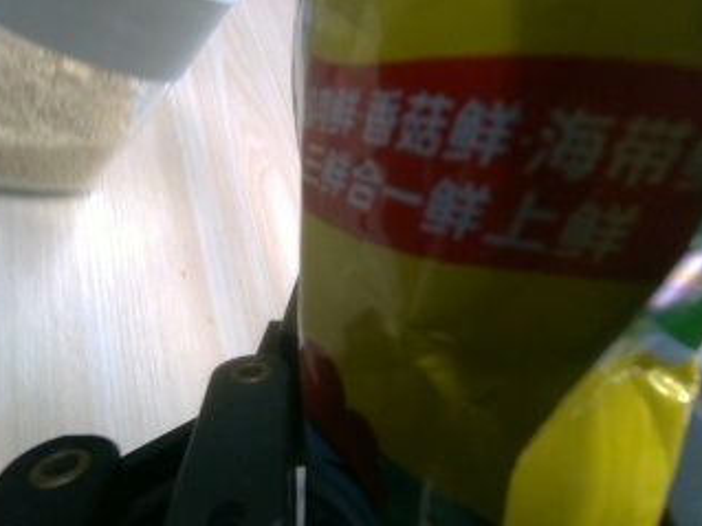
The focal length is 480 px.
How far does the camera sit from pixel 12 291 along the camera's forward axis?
0.514 feet

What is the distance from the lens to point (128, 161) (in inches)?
8.57

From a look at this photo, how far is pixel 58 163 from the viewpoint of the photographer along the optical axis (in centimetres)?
17.5

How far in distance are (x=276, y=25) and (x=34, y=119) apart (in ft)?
0.945

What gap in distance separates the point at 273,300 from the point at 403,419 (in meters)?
0.185

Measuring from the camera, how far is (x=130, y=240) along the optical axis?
0.199 m

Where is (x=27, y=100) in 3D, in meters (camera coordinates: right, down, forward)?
(-0.103, -0.052, 0.154)

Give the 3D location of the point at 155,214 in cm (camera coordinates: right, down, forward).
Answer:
(-8.7, -2.1, 21.4)

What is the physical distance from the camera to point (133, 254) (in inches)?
7.73

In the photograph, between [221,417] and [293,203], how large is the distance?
23.0 cm

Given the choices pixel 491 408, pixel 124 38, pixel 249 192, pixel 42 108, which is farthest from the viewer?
pixel 249 192

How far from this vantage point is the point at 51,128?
163 mm

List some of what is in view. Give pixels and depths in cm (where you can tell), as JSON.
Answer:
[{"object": "jar", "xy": [18, 97], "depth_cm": 15.3}, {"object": "bag", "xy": [516, 243]}]

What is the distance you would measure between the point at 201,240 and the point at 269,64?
0.625 ft

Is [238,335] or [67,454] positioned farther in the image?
[238,335]

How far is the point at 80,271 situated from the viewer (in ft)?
0.579

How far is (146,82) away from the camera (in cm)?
16.1

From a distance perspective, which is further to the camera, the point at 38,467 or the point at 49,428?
the point at 49,428
